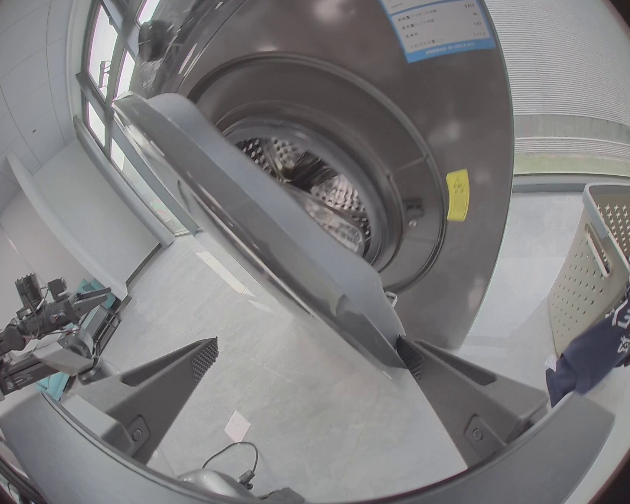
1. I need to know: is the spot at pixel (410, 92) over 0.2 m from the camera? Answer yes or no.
No
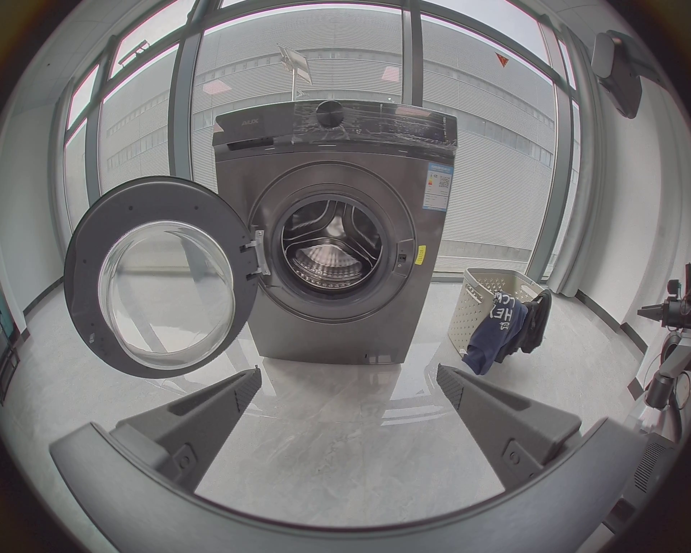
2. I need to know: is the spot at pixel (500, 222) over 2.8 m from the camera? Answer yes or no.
No
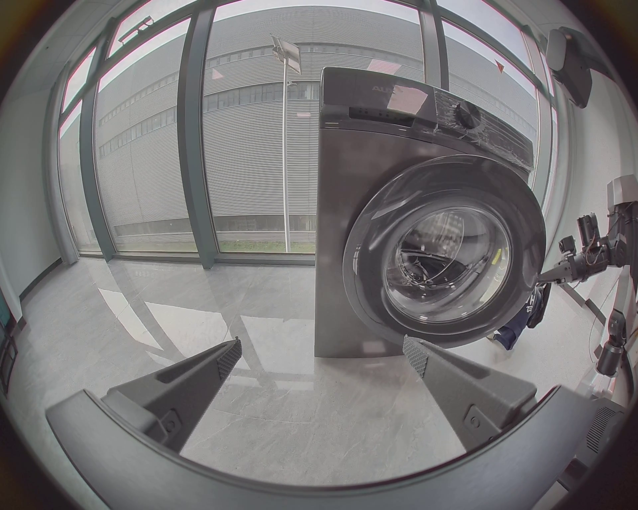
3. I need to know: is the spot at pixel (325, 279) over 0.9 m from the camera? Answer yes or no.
No
